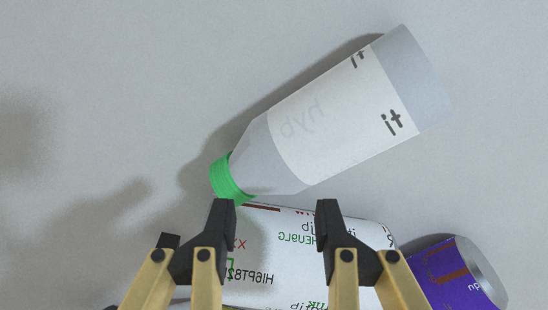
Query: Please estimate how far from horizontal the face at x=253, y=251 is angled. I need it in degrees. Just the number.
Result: 56
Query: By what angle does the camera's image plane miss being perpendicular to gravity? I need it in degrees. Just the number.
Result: 38
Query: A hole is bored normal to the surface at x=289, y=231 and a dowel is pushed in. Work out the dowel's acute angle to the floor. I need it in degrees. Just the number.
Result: 6
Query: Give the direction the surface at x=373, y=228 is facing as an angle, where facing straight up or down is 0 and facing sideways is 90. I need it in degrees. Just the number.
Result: 72
